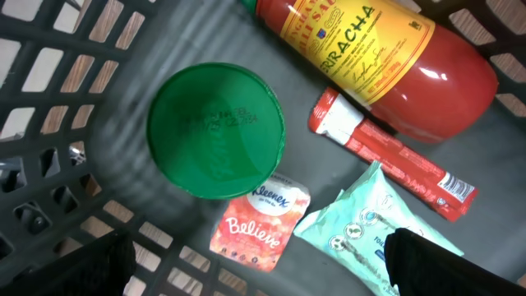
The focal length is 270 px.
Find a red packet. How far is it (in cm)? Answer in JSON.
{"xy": [261, 216], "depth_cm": 19.9}
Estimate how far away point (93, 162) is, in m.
0.205
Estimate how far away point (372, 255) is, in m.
0.201
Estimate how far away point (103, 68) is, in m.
0.171
